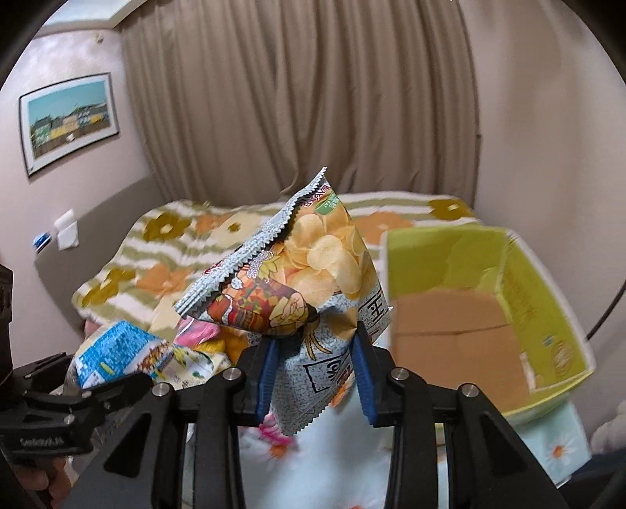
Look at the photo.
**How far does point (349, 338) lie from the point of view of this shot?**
10.9 cm

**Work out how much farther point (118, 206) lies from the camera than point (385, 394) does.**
97.3 cm

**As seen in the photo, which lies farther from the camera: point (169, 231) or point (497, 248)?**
point (169, 231)

